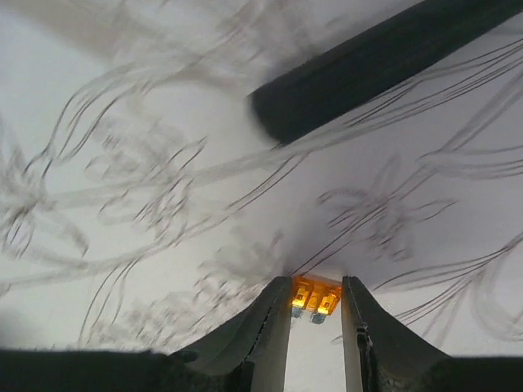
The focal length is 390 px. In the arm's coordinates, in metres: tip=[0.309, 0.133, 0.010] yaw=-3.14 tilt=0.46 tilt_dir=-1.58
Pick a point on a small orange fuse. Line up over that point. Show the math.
Small orange fuse: at (318, 295)
Spot straight below the gripper: (305, 285)
Error right in the image ≈ 0.005 m
Error up in the image ≈ -0.003 m
Image right, in the arm's axes = (cos(yaw), sin(yaw)) = (cos(-3.14), sin(-3.14)) = (-1.000, -0.002)
Image up, in the arm's axes = (-sin(yaw), cos(yaw)) = (0.002, -1.000)
Move = error right * image right + error up * image up = 0.005 * (-1.000, -0.002) + (-0.003) * (0.002, -1.000) = (-0.005, 0.003) m
New position = tip + move = (0.309, 0.133) + (-0.005, 0.003) = (0.304, 0.136) m
Length of the move = sqrt((-0.005)^2 + 0.003^2) = 0.006 m
Already lined up (within 0.02 m)? 0.006 < 0.02, so yes
